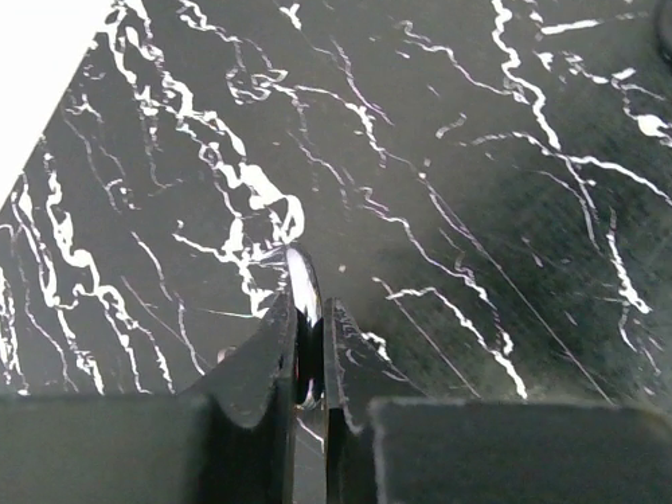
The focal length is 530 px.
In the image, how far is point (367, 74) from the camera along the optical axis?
228mm

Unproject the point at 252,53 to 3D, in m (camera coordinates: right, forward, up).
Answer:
(-0.043, 0.264, 0.102)

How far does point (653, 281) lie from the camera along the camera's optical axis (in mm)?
171

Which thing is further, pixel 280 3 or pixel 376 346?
pixel 280 3

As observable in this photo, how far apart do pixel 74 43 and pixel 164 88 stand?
0.094m

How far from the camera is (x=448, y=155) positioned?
0.208 metres

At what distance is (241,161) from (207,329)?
92mm

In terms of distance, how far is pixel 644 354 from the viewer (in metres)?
0.173

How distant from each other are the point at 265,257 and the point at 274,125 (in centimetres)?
6.5

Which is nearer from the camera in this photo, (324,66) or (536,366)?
(536,366)

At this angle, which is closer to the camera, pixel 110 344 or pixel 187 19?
pixel 187 19

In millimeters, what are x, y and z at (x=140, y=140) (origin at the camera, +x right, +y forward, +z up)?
(-120, 314, 68)

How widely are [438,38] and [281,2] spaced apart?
89 millimetres

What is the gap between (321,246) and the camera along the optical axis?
0.241 metres

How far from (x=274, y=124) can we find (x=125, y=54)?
5.37 inches

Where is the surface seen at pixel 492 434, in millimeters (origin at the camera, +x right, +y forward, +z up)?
(10, 35, -12)

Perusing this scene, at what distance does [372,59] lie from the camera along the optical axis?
8.90 inches

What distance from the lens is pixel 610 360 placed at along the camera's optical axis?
0.178 m

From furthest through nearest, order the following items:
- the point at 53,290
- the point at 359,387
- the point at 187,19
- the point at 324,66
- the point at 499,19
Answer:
the point at 53,290 → the point at 187,19 → the point at 324,66 → the point at 499,19 → the point at 359,387

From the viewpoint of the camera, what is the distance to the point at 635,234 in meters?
0.174

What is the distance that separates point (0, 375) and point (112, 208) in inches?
7.78

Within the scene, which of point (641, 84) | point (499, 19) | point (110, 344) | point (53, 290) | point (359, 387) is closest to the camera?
point (359, 387)

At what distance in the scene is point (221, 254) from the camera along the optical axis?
276 mm
